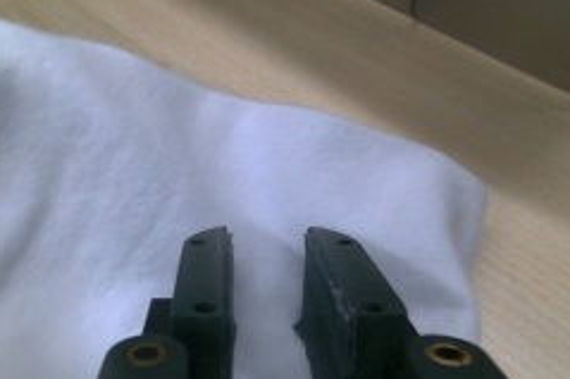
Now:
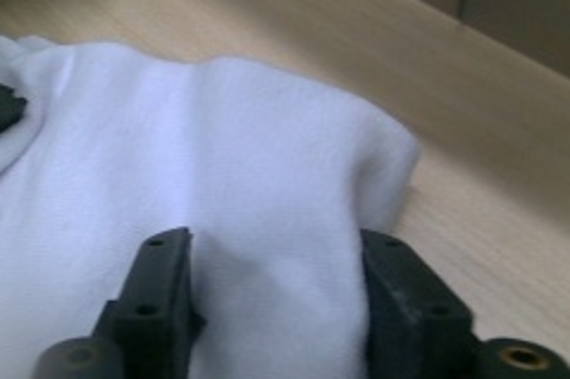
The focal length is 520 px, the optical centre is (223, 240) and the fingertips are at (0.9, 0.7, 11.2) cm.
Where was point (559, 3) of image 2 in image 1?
out of view
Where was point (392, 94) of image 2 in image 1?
[356, 82]
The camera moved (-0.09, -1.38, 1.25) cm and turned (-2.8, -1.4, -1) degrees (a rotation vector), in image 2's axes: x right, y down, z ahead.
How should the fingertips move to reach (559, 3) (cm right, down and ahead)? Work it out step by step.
Match in image 1: out of view, so can't triangulate
Estimated depth ~ 10.3 cm
Right of the camera = (x - centre x) * depth / focal length = (559 - 223) * 10.3 / 520 = 6.7 cm
Down from the camera = (y - centre y) * depth / focal length = (3 - 240) * 10.3 / 520 = -4.7 cm
From the fingertips = (right, down, depth) - fingertips = (6.7, -4.7, 10.3) - (0.9, 0.7, 11.2) = (5.8, -5.4, -0.9) cm
Between the fingers? no
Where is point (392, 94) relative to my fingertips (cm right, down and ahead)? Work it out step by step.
Match in image 1: (356, 82)
Lens distortion: small
With the camera's turn undone = (356, 82) rotated by (2.8, 1.4, 1) degrees = (375, 55)
Parallax in y = 55 - 94 = -39 px
Pixels from centre = 55 - 240 = -185 px
Depth = (focal length * move down - pixels from centre * move ahead) / parallax = (520 * (-1.38) - (-185) * 1.25) / (-39) = (-717.6 - (-231.25)) / (-39) = -486.35 / (-39) = 12.5 cm
Right of the camera = (x - centre x) * depth / focal length = (392 - 223) * 12.5 / 520 = 4.1 cm
Down from the camera = (y - centre y) * depth / focal length = (94 - 240) * 12.5 / 520 = -3.5 cm
From the fingertips = (right, down, depth) - fingertips = (4.1, -3.5, 12.5) - (0.9, 0.7, 11.2) = (3.2, -4.2, 1.3) cm
Between the fingers? no
